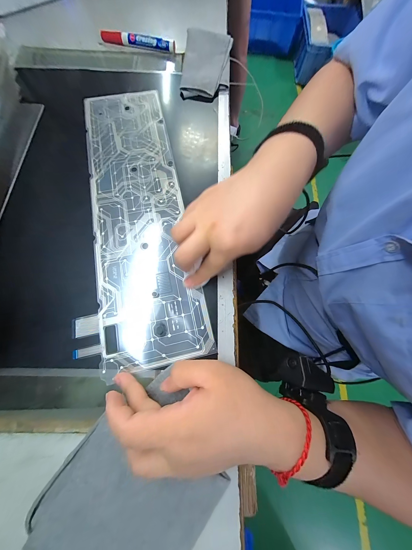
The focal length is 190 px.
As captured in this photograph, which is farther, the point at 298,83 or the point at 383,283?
the point at 298,83

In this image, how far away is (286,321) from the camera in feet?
1.168

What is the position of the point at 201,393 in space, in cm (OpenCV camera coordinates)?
(-0.4, 9.5, 15.2)

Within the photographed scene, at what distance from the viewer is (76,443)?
0.180m

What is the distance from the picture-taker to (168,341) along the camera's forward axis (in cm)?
21.0

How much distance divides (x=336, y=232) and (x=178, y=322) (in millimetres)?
218

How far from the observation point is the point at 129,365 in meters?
0.200

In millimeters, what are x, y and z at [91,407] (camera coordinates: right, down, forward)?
(-117, 136, 194)

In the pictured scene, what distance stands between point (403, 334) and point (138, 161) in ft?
1.222

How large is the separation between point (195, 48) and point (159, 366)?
1.696ft

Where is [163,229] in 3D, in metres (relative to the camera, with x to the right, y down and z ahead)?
(-0.056, -0.060, 0.248)

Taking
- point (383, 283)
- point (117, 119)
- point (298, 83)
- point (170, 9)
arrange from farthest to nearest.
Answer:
point (298, 83), point (170, 9), point (117, 119), point (383, 283)

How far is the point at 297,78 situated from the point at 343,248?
2.540m

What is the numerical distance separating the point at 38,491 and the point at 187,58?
1.967 ft

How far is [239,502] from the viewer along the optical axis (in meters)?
0.174

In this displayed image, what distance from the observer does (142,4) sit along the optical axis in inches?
17.18

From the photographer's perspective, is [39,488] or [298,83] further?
[298,83]

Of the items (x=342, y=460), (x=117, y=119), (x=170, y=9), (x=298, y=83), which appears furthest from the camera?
(x=298, y=83)

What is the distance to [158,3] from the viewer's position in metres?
0.443

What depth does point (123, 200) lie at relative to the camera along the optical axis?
25.8 cm

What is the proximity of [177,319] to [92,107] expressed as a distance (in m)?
0.373

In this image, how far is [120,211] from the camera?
0.253 m

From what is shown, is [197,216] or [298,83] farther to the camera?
[298,83]
